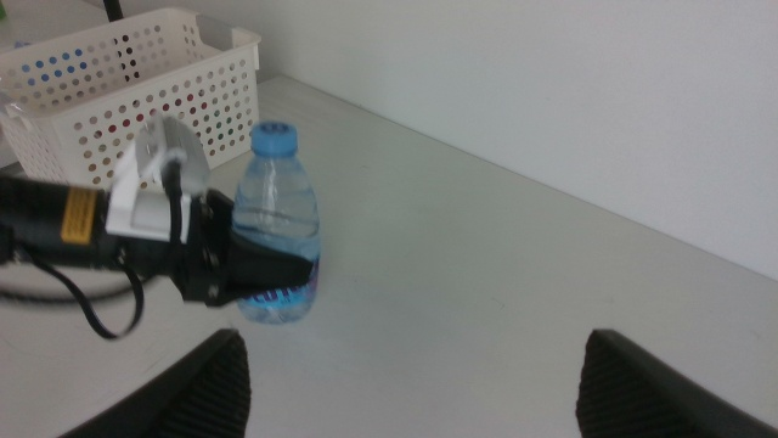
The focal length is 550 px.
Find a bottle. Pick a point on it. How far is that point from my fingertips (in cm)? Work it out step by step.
Where the fingertips would meet: pixel (414, 370), depth ≈ 11.9 cm
Bottle: pixel (278, 208), depth ≈ 41.8 cm
Ahead = object depth - fingertip depth = 41.8 - 11.9 = 29.9 cm
Right of the fingertips ≈ -8.5 cm
Down from the fingertips ≈ -4.2 cm
Total distance = sqrt(ahead^2 + right^2 + down^2) = sqrt(29.9^2 + (-8.5)^2 + (-4.2)^2) = 31.4 cm
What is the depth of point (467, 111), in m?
0.710
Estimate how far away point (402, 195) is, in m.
0.673
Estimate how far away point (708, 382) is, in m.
0.467
